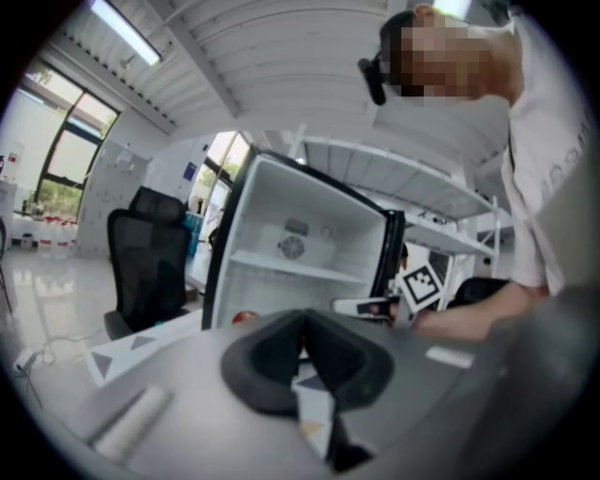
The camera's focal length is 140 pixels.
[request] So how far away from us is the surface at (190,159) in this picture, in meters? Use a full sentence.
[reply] The camera is separated from the surface at (190,159) by 2.64 m.
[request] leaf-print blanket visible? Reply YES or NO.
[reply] NO
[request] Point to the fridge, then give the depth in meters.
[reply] (300,253), 0.49 m
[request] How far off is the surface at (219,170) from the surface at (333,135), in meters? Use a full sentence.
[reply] The segment joining the surface at (333,135) and the surface at (219,170) has a length of 3.77 m.
